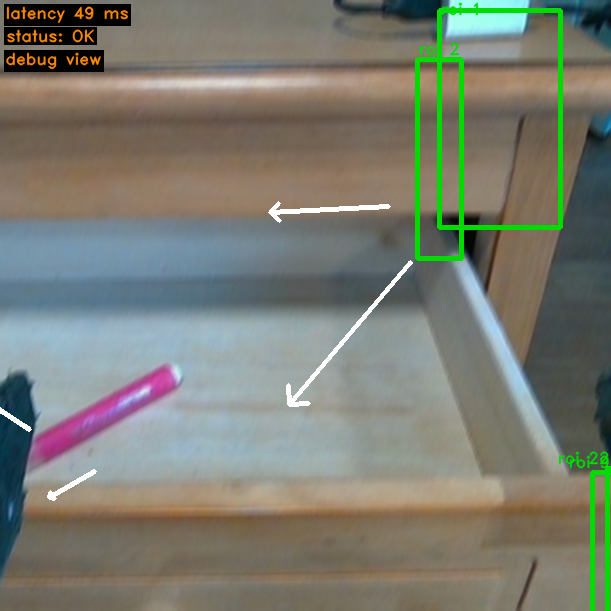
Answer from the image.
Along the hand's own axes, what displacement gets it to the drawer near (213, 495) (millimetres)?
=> Relative to the jaws and in their own frame, the drawer near (213, 495) is 21 mm to the left, 134 mm down and 91 mm forward.
